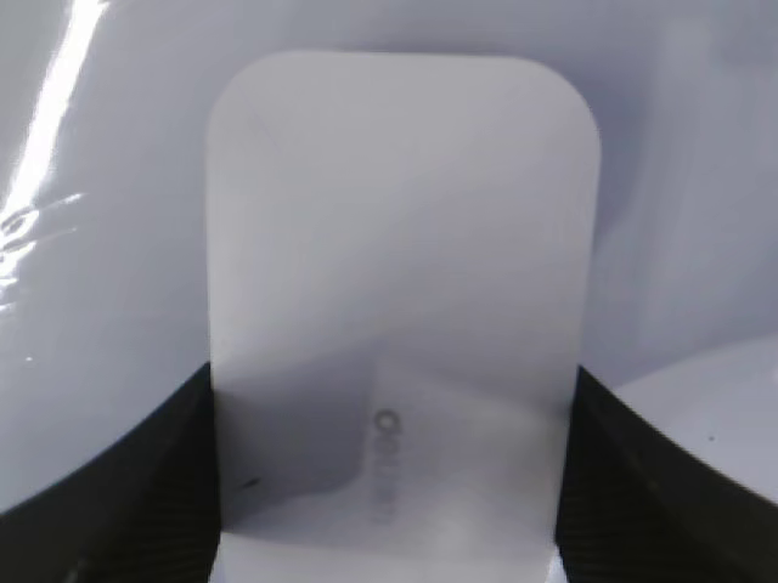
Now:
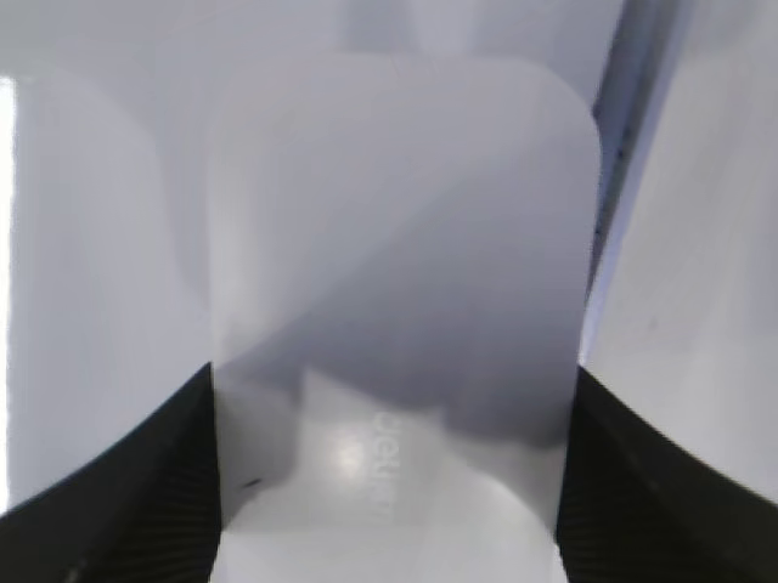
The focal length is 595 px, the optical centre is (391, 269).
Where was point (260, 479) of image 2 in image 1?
moved
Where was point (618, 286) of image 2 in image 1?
out of view
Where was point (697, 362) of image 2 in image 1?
out of view
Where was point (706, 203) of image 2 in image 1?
out of view
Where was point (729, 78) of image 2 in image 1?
out of view
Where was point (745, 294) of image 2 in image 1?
out of view
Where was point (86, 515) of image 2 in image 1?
on the gripper
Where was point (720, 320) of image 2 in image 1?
out of view
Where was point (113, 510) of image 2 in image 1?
on the gripper
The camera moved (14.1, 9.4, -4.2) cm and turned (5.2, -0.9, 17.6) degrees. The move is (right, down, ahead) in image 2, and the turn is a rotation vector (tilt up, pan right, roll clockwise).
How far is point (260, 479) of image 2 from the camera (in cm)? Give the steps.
In image 1: it moved, so can't triangulate
Depth: about 10.4 cm
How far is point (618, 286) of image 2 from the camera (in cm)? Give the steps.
In image 1: out of view, so can't triangulate
Depth: about 21.3 cm
